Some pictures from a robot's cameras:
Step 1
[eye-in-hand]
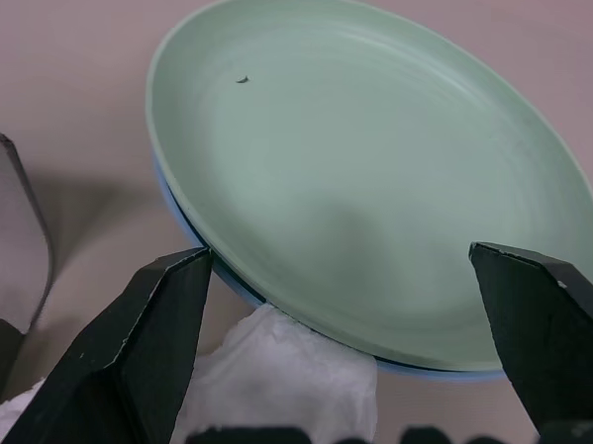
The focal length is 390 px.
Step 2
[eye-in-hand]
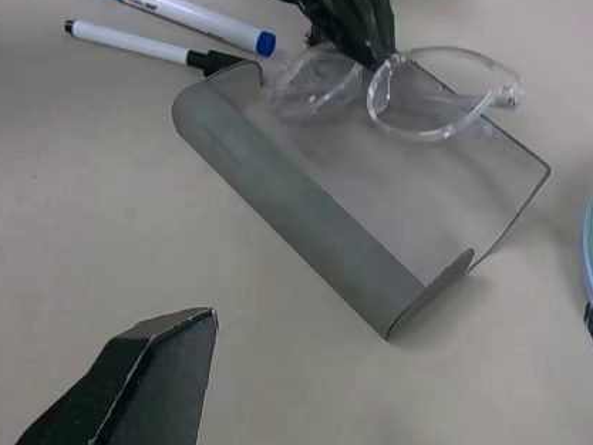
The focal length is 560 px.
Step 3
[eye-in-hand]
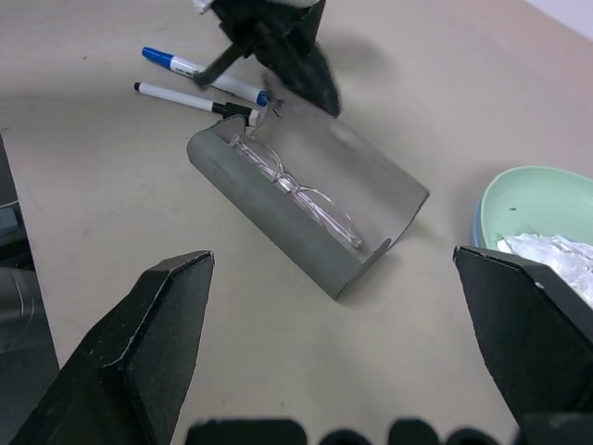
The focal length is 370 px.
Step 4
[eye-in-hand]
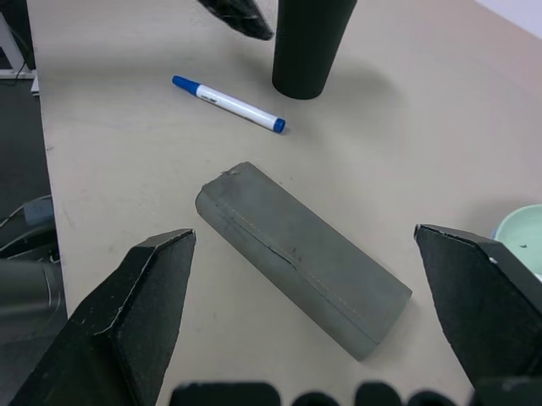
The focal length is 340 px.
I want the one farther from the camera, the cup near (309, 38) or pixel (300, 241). the cup near (309, 38)
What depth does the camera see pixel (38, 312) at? around 38.2 cm
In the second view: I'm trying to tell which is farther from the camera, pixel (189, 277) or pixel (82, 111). pixel (82, 111)
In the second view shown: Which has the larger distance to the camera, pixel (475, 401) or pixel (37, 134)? pixel (37, 134)
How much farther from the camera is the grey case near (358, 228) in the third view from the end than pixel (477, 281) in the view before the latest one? 14.6 cm
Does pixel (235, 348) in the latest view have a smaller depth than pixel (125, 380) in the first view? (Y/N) N
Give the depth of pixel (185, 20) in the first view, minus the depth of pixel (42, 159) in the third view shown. -10.7 cm
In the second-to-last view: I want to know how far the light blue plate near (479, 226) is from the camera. around 25.2 cm
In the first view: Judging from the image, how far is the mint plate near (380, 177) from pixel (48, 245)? around 12.9 cm
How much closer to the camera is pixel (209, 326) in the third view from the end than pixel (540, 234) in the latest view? 16.1 cm
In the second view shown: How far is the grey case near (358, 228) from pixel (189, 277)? around 7.5 cm
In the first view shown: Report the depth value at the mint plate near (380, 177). around 17.1 cm
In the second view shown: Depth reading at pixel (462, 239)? around 26.5 cm
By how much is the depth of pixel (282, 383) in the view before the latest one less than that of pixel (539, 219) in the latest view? 6.9 cm
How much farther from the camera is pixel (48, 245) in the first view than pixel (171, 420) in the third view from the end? 4.7 cm
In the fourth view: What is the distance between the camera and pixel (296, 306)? around 21.7 cm
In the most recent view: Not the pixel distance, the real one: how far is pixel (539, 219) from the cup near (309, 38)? around 24.5 cm
